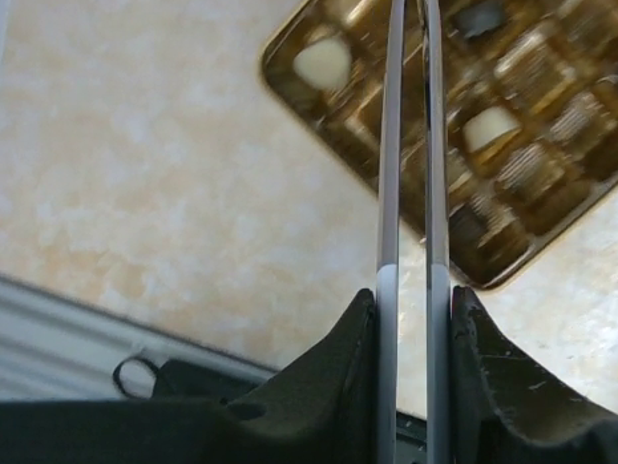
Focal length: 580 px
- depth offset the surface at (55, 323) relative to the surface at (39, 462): 41 cm
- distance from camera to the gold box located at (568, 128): 31 cm
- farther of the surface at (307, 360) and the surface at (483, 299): the surface at (483, 299)
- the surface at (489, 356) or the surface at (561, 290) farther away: the surface at (561, 290)
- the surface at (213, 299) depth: 41 cm
